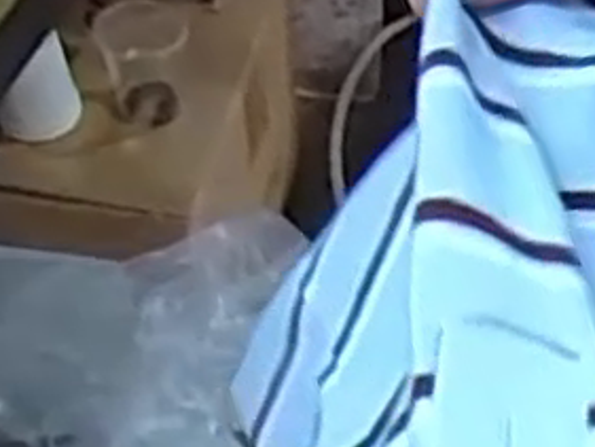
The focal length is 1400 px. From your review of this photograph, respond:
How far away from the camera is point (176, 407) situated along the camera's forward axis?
3.243 feet

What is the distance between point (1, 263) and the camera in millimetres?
1044

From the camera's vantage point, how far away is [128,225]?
1001mm

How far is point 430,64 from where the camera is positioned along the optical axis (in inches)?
11.23

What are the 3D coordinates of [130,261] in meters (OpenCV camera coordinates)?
(-0.120, 0.027, 1.013)

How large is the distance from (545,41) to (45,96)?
2.544 feet

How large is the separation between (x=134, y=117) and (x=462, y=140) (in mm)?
810

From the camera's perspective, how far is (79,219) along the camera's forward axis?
1005 millimetres

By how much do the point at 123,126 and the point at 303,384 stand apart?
62.0cm

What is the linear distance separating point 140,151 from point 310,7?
2.036 feet

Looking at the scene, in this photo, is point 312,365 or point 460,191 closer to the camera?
point 460,191

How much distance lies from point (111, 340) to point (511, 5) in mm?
731

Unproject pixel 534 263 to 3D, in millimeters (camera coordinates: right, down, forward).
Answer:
(44, 7, 256)

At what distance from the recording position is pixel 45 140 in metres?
1.038

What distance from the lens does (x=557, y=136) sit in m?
0.296

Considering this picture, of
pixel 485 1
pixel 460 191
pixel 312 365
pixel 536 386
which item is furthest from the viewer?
pixel 312 365

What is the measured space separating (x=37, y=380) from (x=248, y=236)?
0.187 m

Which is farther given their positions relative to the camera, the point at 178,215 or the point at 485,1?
the point at 178,215

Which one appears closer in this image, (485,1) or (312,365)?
(485,1)

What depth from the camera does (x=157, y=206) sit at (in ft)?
3.264

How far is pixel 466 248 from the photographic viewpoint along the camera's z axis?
254 millimetres

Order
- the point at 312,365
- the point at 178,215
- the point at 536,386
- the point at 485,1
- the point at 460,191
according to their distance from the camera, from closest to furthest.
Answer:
the point at 536,386 → the point at 460,191 → the point at 485,1 → the point at 312,365 → the point at 178,215

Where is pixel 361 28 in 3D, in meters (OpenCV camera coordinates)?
(0.068, -0.209, 1.506)
